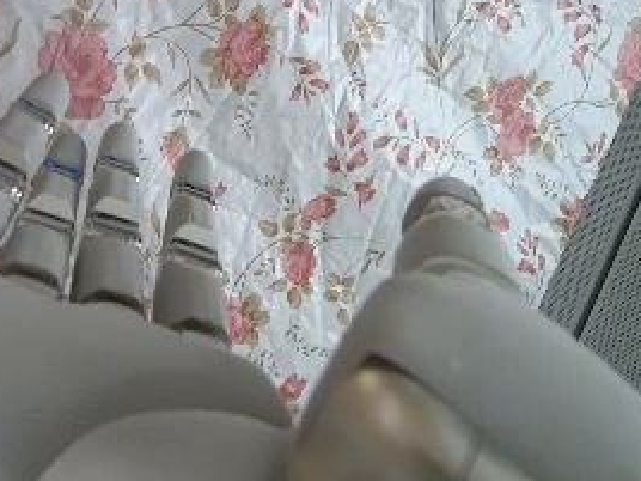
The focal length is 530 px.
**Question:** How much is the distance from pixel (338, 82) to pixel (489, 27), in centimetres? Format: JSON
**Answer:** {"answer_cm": 21}

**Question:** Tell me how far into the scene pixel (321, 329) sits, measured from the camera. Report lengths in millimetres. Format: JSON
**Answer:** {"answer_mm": 681}

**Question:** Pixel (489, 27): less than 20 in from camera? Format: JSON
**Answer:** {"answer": false}

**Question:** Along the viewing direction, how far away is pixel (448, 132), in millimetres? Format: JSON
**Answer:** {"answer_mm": 707}

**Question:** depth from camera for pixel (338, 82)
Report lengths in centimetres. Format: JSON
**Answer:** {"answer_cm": 62}

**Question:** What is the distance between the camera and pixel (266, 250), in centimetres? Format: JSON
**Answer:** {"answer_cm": 63}

